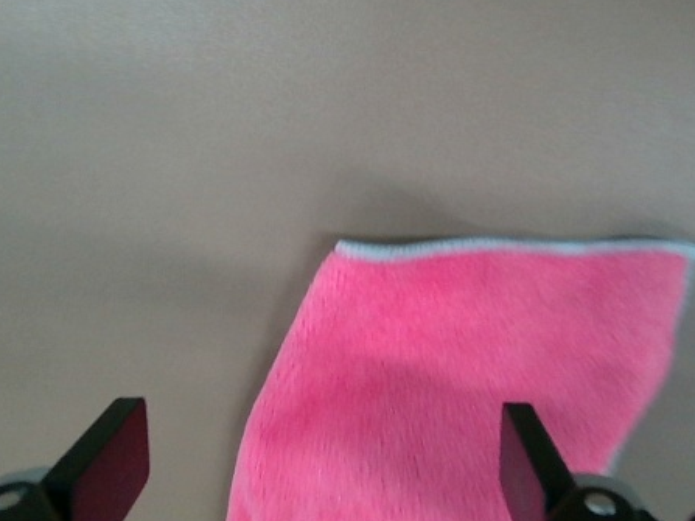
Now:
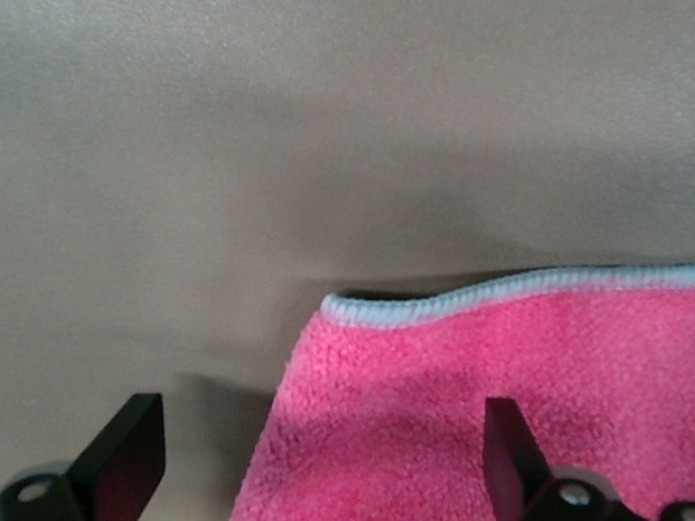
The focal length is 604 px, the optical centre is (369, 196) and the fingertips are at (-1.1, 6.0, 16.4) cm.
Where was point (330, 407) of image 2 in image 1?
[336, 310]
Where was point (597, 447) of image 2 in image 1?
[499, 348]
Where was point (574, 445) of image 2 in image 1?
[485, 346]
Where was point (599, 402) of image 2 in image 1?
[502, 319]
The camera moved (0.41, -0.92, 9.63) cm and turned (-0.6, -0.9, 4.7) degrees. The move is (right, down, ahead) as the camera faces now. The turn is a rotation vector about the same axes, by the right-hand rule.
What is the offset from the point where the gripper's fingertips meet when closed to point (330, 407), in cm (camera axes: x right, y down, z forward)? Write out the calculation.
Match in image 1: (336, 310)
Lens distortion: small
With the camera's turn undone = (336, 310) rotated by (0.6, 0.9, -4.7) degrees = (355, 305)
Shift in y = 305 - 407 = -102 px
Pixels from centre = 305 - 196 = 109 px
Depth = (focal length · move down - pixels from centre · move ahead) / shift = (604 · (-0.92) - 109 · 9.63) / (-102) = (-555.68 - 1049.67) / (-102) = -1605.35 / (-102) = 15.7 cm
Right of the camera = (x - centre x) · depth / focal length = (330 - 369) · 15.7 / 604 = -1.0 cm
Down from the camera = (y - centre y) · depth / focal length = (407 - 196) · 15.7 / 604 = 5.5 cm
From the fingertips = (right, down, depth) - fingertips = (-1.0, 5.5, 15.7) - (-1.1, 6.0, 16.4) = (0.1, -0.5, -0.7) cm
Between the fingers? yes
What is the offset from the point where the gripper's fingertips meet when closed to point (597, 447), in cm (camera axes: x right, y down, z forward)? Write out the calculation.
Match in image 1: (499, 348)
Lens distortion: small
With the camera's turn undone = (499, 348) rotated by (0.6, 0.9, -4.7) degrees = (520, 330)
Shift in y = 330 - 447 = -117 px
Pixels from centre = 330 - 196 = 134 px
Depth = (focal length · move down - pixels from centre · move ahead) / shift = (604 · (-0.92) - 134 · 9.63) / (-117) = (-555.68 - 1290.42) / (-117) = -1846.1 / (-117) = 15.8 cm
Right of the camera = (x - centre x) · depth / focal length = (597 - 369) · 15.8 / 604 = 6.0 cm
Down from the camera = (y - centre y) · depth / focal length = (447 - 196) · 15.8 / 604 = 6.6 cm
From the fingertips = (right, down, depth) - fingertips = (6.0, 6.6, 15.8) - (-1.1, 6.0, 16.4) = (7.1, 0.6, -0.6) cm
Between the fingers? no
